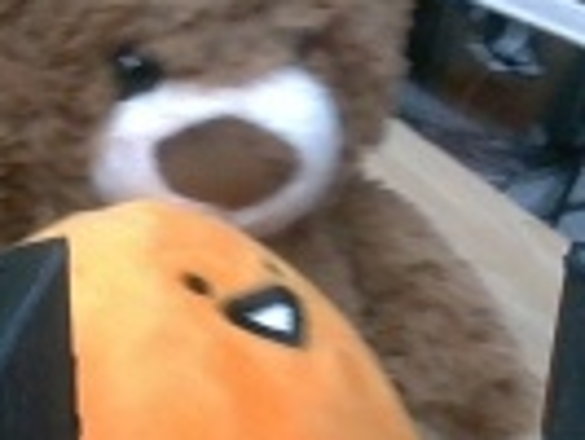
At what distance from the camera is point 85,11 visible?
215 millimetres

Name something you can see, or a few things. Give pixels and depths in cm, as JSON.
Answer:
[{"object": "brown teddy bear", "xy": [169, 77], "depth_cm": 21.7}]

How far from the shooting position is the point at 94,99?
219 millimetres

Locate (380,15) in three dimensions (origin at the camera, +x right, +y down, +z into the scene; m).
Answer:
(0.022, -0.052, 0.251)

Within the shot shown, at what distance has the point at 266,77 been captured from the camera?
8.70 inches

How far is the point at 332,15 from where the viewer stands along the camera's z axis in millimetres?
230

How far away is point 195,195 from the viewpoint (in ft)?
0.734

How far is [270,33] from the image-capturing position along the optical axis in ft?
0.726

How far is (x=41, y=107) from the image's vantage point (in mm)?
221

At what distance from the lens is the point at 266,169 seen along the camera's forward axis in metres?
0.224
